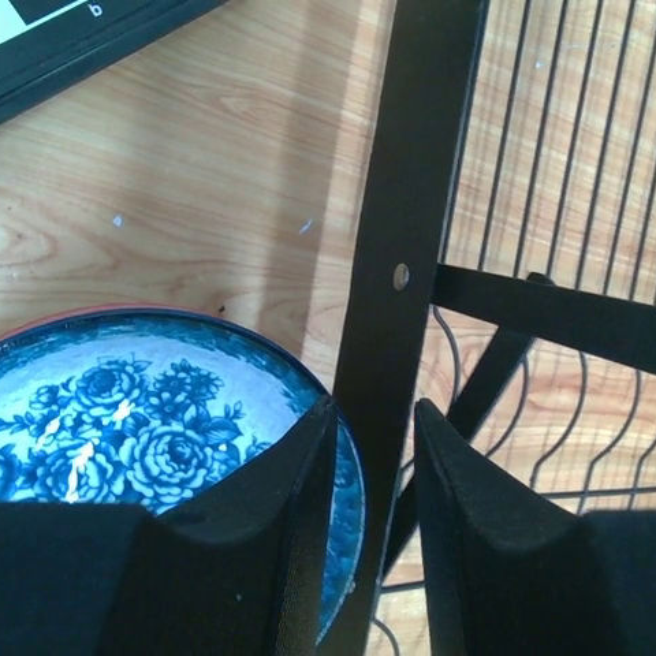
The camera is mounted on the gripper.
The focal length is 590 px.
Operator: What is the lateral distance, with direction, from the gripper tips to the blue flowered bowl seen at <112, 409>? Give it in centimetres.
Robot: 7.5 centimetres to the left.
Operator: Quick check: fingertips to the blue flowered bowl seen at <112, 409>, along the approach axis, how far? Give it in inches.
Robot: Approx. 0.4 inches.
